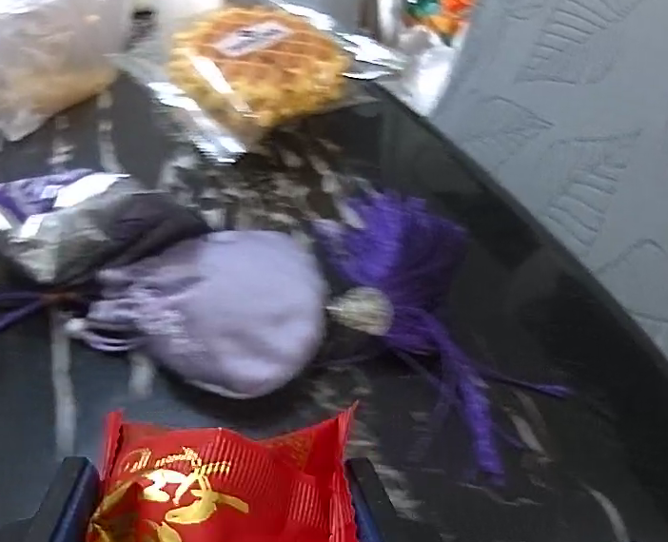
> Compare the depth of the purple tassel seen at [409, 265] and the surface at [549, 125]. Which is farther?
The surface at [549, 125]
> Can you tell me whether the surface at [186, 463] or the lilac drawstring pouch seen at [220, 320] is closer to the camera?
The surface at [186, 463]
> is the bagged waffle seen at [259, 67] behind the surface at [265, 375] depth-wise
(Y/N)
Y
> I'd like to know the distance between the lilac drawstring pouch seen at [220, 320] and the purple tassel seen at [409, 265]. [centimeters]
About 8 cm
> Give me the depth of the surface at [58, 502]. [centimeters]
About 9 cm
